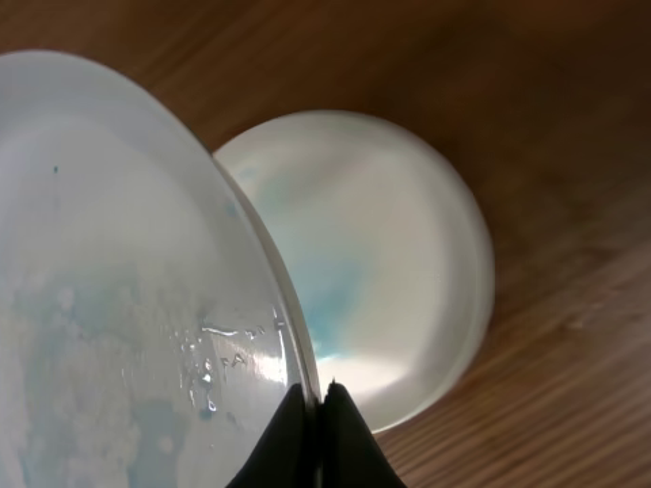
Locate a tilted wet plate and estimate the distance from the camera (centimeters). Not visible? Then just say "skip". (92,298), 13.5 centimeters
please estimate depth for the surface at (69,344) 14.0 centimeters.
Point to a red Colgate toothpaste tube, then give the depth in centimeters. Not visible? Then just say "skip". skip
